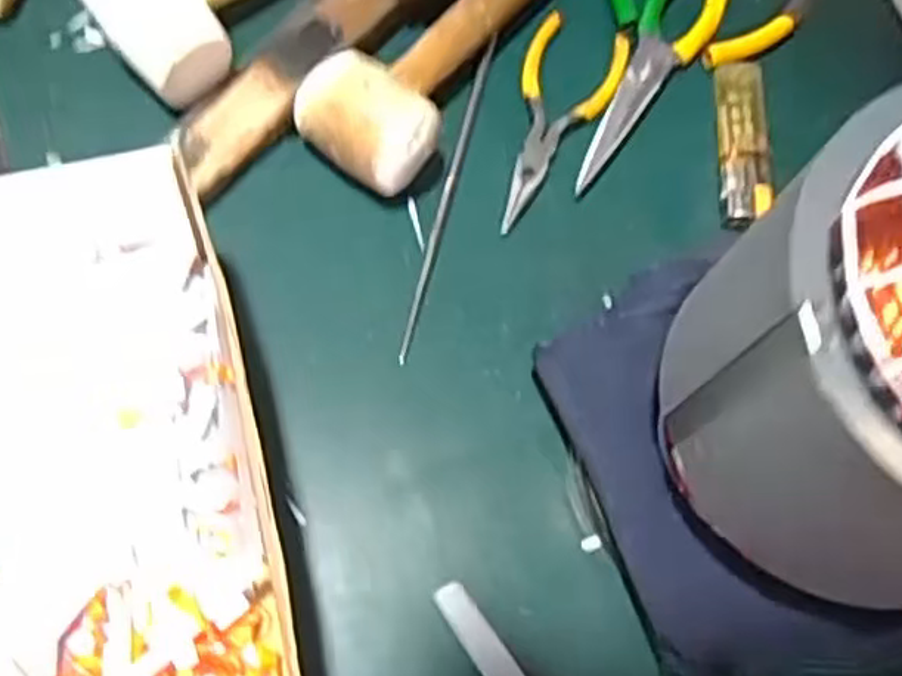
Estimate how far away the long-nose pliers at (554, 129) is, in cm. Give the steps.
Edge pixels: (627, 33), (501, 234)
True span across the line of sight ≈ 11.6 cm
Span in pixels = √((627 − 501)² + (234 − 33)²) = 237 px
Focal length ≈ 890 px
Distance = focal length × true span / span in pixels = 890 × 11.6 / 237 = 43.6 cm
